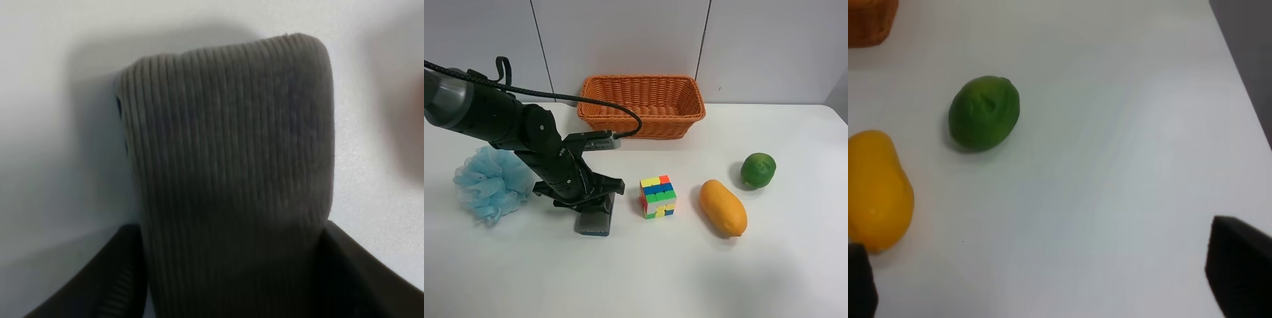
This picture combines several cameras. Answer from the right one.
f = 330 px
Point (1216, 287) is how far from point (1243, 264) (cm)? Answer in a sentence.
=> Going straight from point (1243, 264) to point (1216, 287) covers 0.9 cm.
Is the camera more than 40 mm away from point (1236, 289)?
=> yes
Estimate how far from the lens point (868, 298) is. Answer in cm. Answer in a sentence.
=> In this image, the depth of point (868, 298) is roughly 7.5 cm.
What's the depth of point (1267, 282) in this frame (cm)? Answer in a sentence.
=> The z-distance from the camera to point (1267, 282) is 6.6 cm.
